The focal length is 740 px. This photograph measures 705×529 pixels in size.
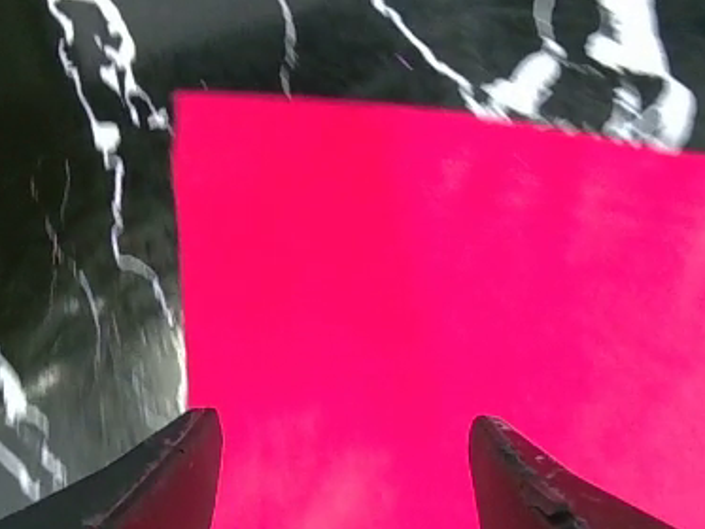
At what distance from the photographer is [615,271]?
0.20 meters

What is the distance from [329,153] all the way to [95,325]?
82 mm

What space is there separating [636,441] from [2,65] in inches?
8.06

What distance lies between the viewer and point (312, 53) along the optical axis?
19.9 cm

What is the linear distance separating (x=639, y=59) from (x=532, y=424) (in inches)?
4.10

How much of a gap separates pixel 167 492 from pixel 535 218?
13.4cm

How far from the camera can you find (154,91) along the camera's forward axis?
0.656 feet

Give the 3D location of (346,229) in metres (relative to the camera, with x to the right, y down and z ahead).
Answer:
(-0.002, -0.009, 0.205)

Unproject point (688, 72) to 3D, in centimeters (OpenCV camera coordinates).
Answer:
(9.0, -5.1, 20.0)

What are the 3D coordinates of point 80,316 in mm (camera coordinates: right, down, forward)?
(-77, 15, 209)

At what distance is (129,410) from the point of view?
0.21 m

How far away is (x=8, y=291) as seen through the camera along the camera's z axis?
20.8 centimetres

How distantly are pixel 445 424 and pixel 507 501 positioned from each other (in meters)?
0.10

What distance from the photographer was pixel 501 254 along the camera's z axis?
8.08 inches

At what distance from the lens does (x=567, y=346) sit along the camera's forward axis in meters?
0.21

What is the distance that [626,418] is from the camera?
21.1 centimetres

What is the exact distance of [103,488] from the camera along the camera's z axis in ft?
0.32

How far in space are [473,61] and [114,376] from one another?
0.13 meters
